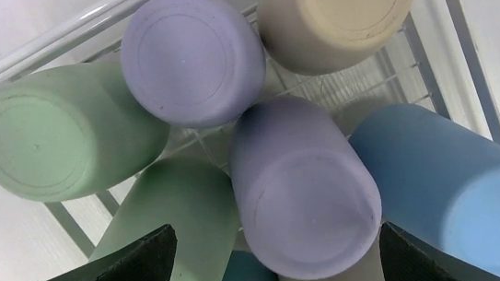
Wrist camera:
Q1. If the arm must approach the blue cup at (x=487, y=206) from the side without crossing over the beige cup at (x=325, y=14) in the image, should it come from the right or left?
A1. right

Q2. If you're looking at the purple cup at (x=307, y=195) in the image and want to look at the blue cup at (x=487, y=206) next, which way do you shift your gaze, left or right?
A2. right

